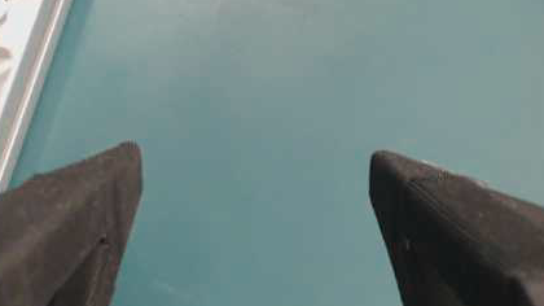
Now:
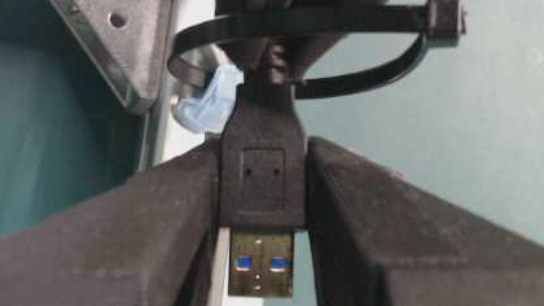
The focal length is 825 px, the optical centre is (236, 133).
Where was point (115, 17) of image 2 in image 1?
out of view
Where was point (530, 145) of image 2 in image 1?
out of view
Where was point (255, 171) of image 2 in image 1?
out of view
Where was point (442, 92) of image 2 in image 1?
out of view
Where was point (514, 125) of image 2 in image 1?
out of view
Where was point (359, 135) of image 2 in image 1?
out of view
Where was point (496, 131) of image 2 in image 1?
out of view
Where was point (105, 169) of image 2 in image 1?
out of view
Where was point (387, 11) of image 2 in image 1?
out of view
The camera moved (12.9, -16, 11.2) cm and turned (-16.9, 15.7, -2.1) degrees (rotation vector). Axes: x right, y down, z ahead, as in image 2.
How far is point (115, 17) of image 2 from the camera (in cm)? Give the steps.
Same point in image 1: out of view, so can't triangulate
Depth ≈ 19.3 cm
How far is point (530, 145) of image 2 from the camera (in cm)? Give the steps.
Same point in image 1: out of view, so can't triangulate
Depth ≈ 25.2 cm
